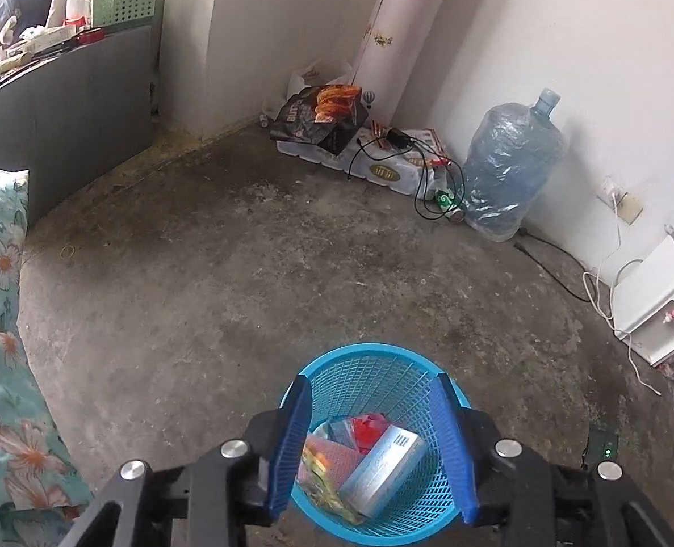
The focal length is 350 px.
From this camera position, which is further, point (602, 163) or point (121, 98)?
point (602, 163)

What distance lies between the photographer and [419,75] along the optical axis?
108.4cm

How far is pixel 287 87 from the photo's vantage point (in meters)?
1.17

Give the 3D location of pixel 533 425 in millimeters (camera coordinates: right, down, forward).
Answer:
(437, 340, 641)

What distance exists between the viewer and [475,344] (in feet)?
2.48

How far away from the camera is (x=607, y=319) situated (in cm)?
94.7

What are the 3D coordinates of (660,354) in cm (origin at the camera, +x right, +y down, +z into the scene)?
(116.3, 27.4, 83.3)

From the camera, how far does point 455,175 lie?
1.05 m

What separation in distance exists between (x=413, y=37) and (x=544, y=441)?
3.823ft

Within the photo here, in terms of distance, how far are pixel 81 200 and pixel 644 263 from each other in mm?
1828

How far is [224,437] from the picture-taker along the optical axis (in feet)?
1.72

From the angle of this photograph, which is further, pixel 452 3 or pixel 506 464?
pixel 452 3

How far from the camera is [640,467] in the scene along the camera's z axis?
0.59 metres

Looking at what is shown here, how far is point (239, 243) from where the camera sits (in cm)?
79.5

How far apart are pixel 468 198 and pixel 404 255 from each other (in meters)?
0.33

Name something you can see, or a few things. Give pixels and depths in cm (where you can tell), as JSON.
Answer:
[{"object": "dark cabinet", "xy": [65, 125]}, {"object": "small dispenser", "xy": [661, 312], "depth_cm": 76.1}, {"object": "blue basket", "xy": [371, 369]}, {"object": "water jug", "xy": [513, 165]}]

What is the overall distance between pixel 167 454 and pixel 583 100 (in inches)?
55.77

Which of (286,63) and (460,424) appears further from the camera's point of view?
(286,63)
